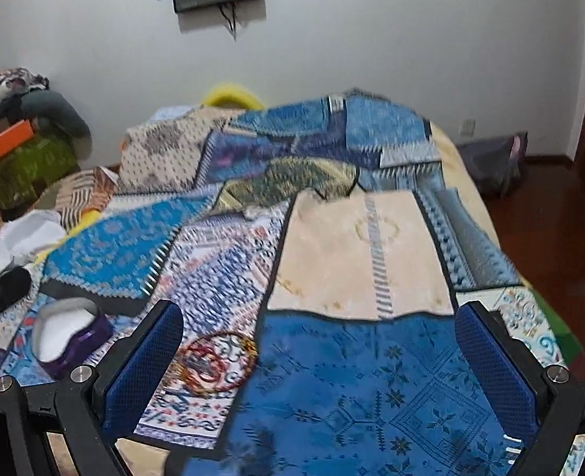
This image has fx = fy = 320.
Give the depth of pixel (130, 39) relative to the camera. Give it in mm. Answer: Pixel (130, 39) sits about 1242 mm away.
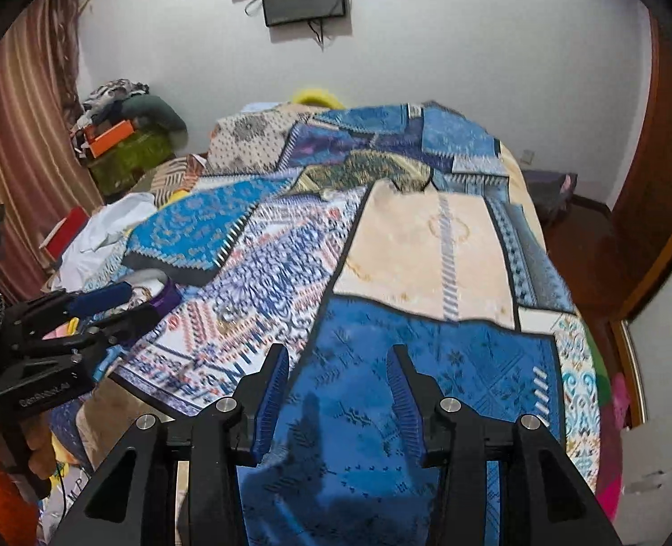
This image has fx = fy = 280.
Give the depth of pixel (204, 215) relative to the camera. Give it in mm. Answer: Pixel (204, 215) sits about 391 mm away.
